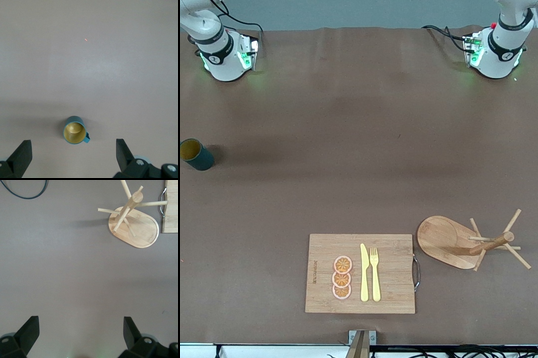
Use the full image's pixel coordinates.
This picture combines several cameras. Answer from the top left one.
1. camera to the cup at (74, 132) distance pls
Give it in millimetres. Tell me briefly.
I'd estimate 587 millimetres.
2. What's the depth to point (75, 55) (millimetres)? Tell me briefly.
Roughly 576 millimetres.
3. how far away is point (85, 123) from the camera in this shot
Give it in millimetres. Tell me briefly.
593 millimetres from the camera.
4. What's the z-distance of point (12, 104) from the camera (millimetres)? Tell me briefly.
561 millimetres or so.
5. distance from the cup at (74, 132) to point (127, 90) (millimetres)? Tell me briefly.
approx 280 millimetres
